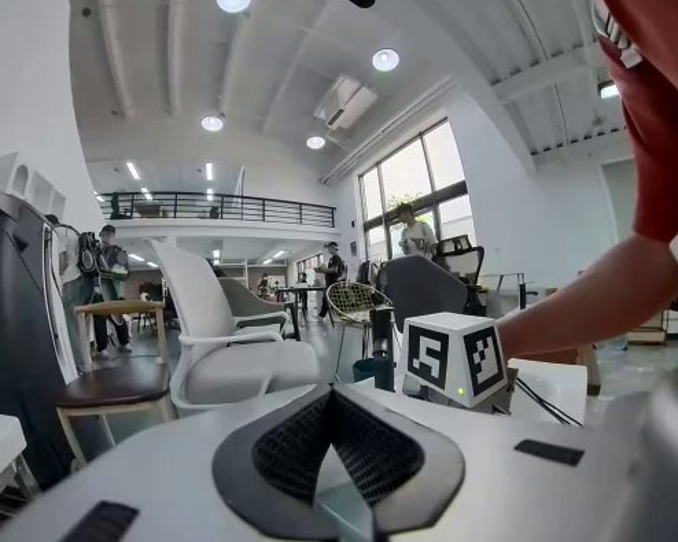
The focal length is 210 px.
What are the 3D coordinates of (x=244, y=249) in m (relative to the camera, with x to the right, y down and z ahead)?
(-2.947, -0.717, 6.140)

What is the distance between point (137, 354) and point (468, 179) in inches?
225.39

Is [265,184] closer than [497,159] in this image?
No

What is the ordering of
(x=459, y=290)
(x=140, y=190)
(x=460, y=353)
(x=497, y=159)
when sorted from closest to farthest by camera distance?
(x=460, y=353)
(x=459, y=290)
(x=497, y=159)
(x=140, y=190)

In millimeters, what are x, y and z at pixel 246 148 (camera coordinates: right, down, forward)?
(-2703, -3697, 5393)

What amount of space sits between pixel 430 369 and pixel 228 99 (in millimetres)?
6897

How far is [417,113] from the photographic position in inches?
159.15

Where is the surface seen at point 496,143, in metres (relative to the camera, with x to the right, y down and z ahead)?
(2.665, -2.176, 2.788)

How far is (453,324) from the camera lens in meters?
0.162

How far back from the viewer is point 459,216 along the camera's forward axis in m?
3.846

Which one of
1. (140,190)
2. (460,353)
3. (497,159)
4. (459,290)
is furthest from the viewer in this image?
(140,190)

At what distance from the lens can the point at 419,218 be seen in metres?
4.691

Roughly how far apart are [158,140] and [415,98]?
665.3cm

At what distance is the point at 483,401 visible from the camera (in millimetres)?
130

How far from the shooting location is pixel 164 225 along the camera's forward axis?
430.3cm

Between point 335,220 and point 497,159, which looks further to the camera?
point 335,220

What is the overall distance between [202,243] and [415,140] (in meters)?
6.312

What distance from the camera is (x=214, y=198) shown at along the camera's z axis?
5.190 metres

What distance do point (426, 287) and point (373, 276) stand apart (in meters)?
4.420

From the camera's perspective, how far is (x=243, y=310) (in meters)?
0.965

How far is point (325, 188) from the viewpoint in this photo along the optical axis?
22.615 feet

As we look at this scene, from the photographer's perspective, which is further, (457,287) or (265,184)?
(265,184)

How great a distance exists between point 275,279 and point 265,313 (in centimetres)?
580.0
